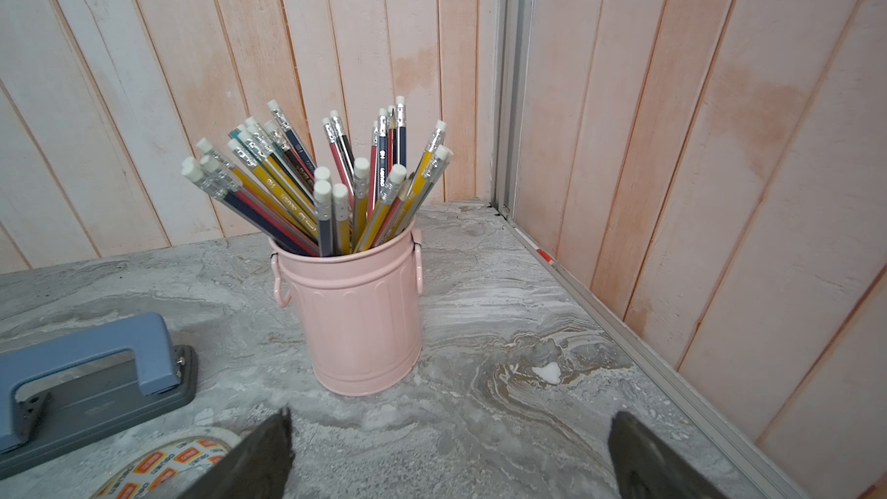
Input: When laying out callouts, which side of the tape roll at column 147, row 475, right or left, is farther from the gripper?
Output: left
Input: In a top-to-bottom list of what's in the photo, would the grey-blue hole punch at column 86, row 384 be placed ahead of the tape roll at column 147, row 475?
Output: yes
